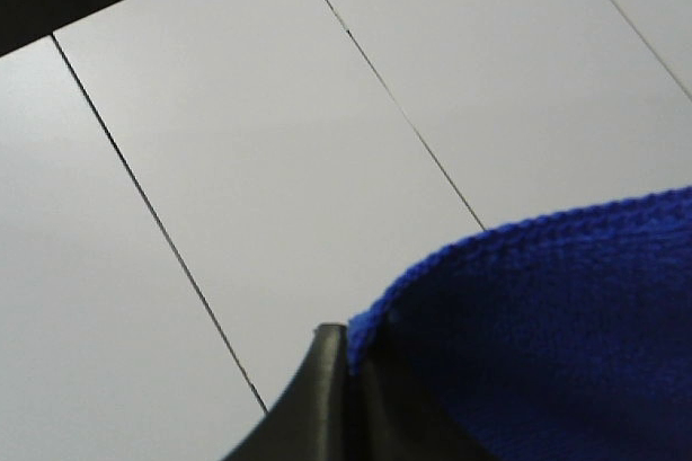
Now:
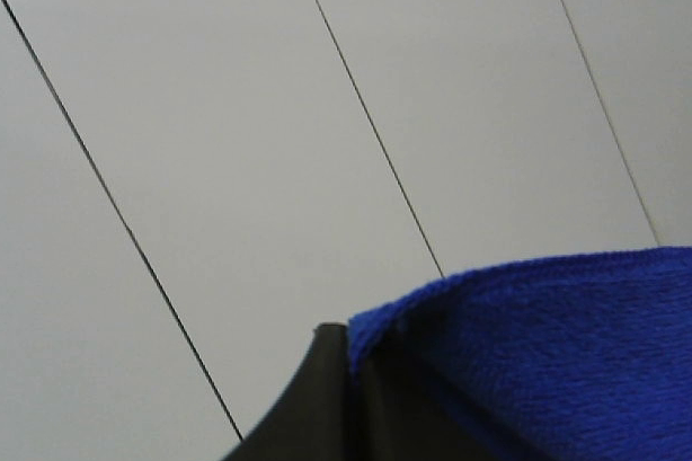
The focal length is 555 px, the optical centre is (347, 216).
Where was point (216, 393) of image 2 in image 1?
out of view
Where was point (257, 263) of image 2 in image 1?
hidden
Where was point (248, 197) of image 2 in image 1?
[336, 287]
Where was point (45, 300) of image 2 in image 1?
[139, 414]
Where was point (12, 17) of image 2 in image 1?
[111, 144]
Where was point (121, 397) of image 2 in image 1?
out of view
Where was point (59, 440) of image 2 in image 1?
out of view
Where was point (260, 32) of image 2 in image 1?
[334, 124]
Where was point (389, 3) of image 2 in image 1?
[458, 79]
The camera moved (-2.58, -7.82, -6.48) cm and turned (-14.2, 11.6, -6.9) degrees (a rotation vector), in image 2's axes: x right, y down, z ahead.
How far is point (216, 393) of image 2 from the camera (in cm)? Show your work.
In image 1: out of view, so can't triangulate
Depth ≈ 83.6 cm
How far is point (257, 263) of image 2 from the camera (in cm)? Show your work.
In image 1: hidden, so can't triangulate
Depth ≈ 84.3 cm
